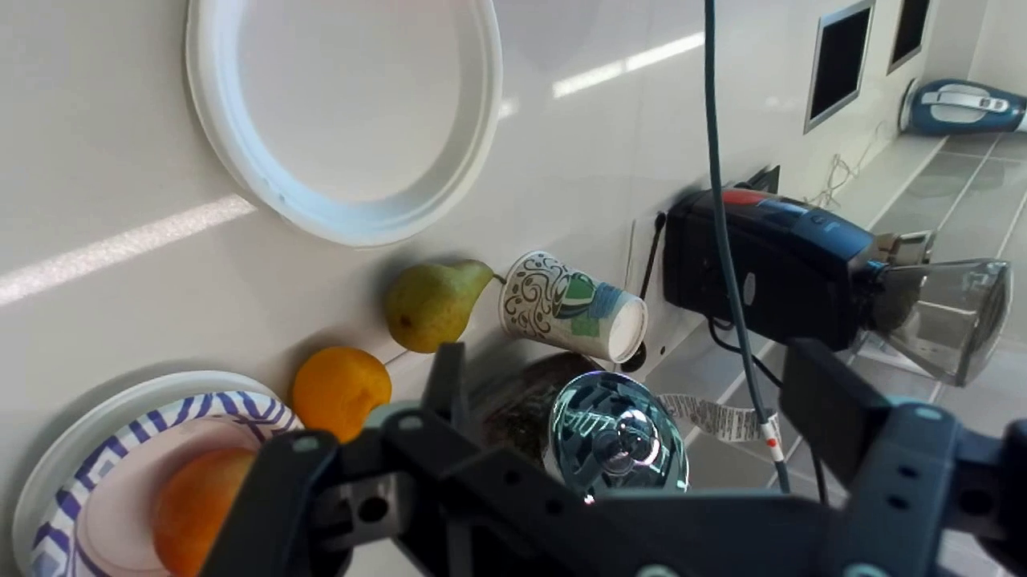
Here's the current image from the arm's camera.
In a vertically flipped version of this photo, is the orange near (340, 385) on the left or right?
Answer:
left
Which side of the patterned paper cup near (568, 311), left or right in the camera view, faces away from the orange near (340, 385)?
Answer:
right
